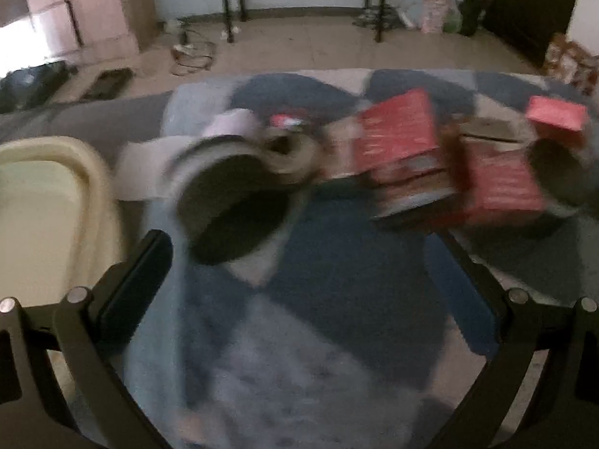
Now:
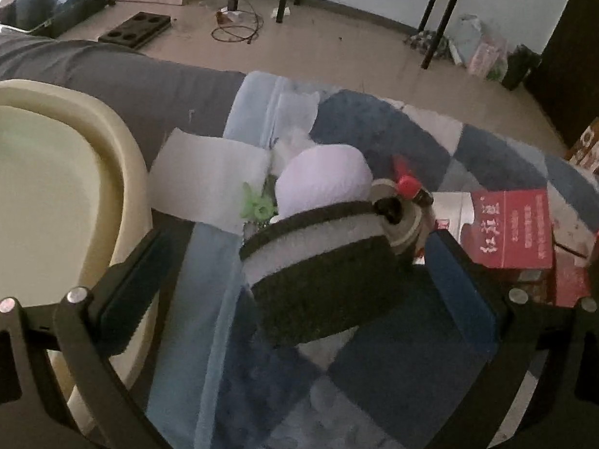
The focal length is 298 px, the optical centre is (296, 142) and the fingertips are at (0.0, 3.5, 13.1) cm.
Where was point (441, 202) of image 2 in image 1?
[335, 130]
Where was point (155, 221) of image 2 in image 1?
[123, 209]
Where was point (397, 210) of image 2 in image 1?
[285, 143]
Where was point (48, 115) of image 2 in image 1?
[36, 159]
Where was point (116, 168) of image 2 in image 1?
[89, 180]
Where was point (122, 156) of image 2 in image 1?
[92, 169]
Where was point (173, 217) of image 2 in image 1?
[135, 201]
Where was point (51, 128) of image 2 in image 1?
[41, 168]
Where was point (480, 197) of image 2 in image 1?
[363, 114]
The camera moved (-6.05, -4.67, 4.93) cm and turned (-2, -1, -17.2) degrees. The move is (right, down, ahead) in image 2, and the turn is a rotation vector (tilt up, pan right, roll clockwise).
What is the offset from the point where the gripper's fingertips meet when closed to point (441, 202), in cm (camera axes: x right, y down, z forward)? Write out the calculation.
Match in image 1: (335, 130)
Lens distortion: too large to triangulate
Estimated depth ≈ 16.9 cm
Right of the camera ≈ 9.2 cm
Down from the camera ≈ 3.8 cm
Offset = (right, down, depth) - fingertips = (9.2, 3.8, 16.9) - (0.0, 3.5, 13.1) = (9.2, 0.3, 3.8) cm
If I closed now, would that point be between the fingertips? no
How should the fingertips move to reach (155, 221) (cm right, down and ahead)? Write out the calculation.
Match in image 1: (123, 209)
Lens distortion: too large to triangulate
Estimated depth ≈ 15.9 cm
Right of the camera ≈ -8.4 cm
Down from the camera ≈ 4.8 cm
Offset = (right, down, depth) - fingertips = (-8.4, 4.8, 15.9) - (0.0, 3.5, 13.1) = (-8.4, 1.3, 2.8) cm
If I closed now, would that point be between the fingertips? no
